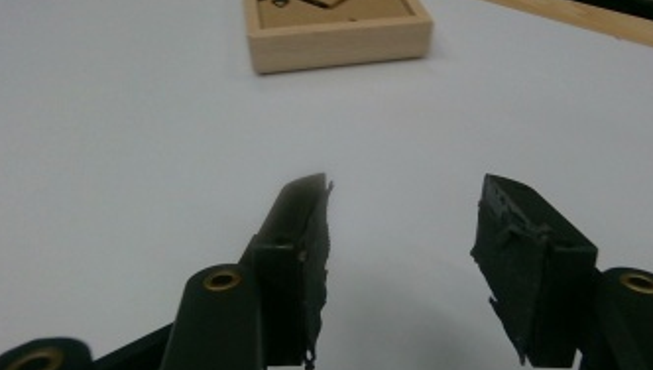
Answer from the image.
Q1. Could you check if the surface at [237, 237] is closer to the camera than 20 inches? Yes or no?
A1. yes

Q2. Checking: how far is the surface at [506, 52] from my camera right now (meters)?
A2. around 0.304 meters

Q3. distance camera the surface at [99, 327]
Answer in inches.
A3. around 6.9 inches

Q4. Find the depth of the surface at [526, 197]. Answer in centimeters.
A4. around 8.7 centimeters

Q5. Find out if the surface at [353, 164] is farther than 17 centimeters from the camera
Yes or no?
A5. yes

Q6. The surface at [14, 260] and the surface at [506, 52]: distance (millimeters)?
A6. around 317 millimeters

